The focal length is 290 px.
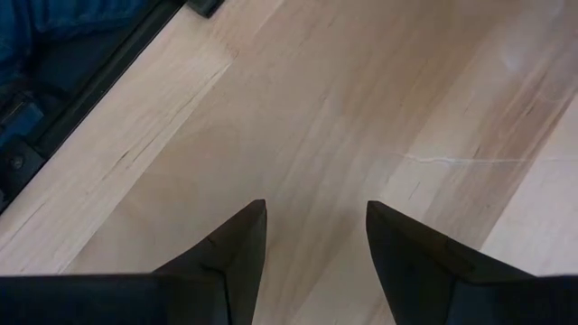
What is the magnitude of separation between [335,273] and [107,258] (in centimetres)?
9.7

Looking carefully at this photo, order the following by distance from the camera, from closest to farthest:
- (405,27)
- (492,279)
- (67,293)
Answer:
(67,293)
(492,279)
(405,27)

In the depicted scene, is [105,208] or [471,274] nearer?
[471,274]

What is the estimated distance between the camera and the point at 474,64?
0.131m

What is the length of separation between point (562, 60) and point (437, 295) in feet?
0.438

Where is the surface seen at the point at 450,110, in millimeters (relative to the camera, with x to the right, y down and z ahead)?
(70, -24, 128)

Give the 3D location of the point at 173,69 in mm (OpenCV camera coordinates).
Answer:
(-56, -46, 141)

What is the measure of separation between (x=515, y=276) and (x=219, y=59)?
13.6 cm

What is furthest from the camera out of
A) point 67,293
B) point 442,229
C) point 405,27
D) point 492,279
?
point 405,27

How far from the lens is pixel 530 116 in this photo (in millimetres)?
125

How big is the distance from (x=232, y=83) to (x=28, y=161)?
0.100 meters

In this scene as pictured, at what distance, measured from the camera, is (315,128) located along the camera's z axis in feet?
0.426

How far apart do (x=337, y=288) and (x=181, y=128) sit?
9.7 centimetres

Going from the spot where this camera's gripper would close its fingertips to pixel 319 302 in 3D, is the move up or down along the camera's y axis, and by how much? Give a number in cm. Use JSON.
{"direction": "down", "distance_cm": 3.6}

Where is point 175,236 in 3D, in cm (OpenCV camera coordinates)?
(-4.9, 3.1, 12.4)

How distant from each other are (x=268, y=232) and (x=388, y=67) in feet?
0.301

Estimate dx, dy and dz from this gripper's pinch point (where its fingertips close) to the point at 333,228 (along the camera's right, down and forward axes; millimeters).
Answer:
(7, 8, 11)

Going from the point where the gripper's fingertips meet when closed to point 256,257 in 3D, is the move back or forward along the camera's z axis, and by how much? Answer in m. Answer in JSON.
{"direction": "back", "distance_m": 0.020}

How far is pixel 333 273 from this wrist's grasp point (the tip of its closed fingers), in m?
0.027

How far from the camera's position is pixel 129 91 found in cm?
14.0

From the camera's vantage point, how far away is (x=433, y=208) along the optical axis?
11.9cm

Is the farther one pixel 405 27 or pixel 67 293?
pixel 405 27

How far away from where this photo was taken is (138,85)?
14.0 cm

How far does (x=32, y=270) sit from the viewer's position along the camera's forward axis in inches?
4.91

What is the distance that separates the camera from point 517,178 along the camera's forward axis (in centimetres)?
12.0

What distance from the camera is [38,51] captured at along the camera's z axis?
144 millimetres

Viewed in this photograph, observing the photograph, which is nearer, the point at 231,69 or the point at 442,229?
the point at 442,229
